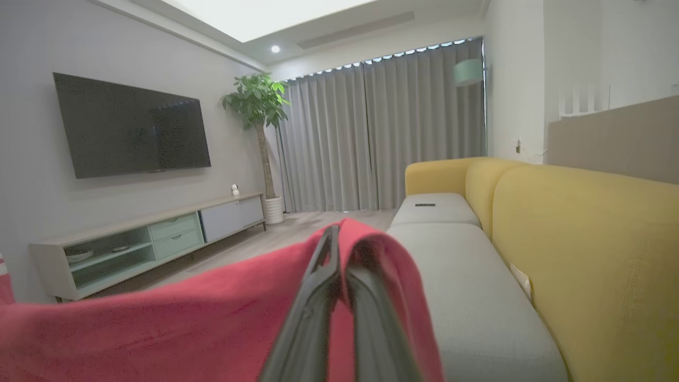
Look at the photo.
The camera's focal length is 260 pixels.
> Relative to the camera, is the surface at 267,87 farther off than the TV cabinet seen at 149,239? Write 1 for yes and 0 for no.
1
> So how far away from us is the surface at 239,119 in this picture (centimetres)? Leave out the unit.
340.8
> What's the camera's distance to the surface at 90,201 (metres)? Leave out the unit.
1.870
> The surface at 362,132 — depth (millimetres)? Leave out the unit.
3751
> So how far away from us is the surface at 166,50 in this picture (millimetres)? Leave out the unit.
2455
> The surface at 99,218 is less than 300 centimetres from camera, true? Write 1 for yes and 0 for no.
1
